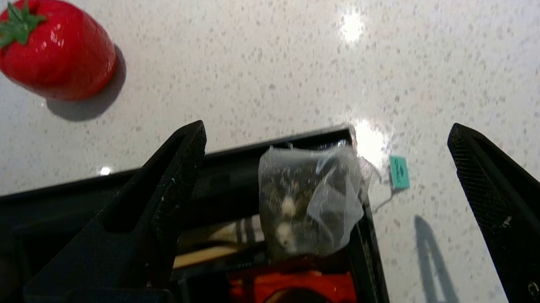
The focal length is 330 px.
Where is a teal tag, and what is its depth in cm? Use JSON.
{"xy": [399, 172], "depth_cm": 22.4}
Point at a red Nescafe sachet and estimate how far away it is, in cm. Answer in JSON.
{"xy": [295, 302], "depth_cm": 14.2}
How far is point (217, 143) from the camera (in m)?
0.25
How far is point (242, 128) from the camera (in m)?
0.25
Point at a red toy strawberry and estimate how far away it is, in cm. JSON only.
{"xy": [52, 46], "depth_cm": 22.6}
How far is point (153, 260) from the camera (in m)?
0.08
